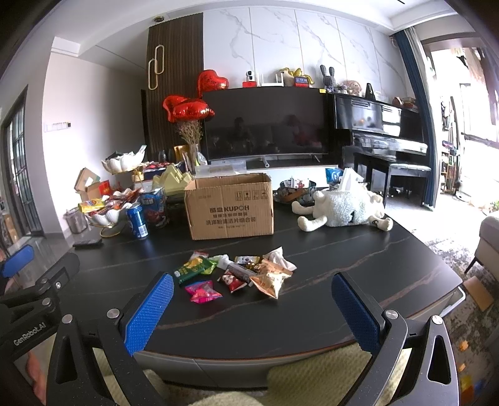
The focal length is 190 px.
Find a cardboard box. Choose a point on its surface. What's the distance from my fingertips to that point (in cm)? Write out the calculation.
Where the fingertips would meet: pixel (254, 268), depth ≈ 12.9 cm
Cardboard box: pixel (222, 206), depth ≈ 49.1 cm
Forward = object depth - fingertip depth = 49.1 - 12.9 = 36.2 cm
Right of the fingertips ≈ -7.8 cm
Down from the fingertips ≈ -5.8 cm
Distance = sqrt(forward^2 + right^2 + down^2) = sqrt(36.2^2 + (-7.8)^2 + (-5.8)^2) = 37.5 cm
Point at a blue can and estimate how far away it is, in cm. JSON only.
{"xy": [134, 213], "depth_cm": 51.7}
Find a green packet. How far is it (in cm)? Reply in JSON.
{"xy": [198, 264], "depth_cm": 41.0}
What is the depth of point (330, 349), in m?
0.22
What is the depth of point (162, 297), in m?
0.10
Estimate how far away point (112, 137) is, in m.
2.30
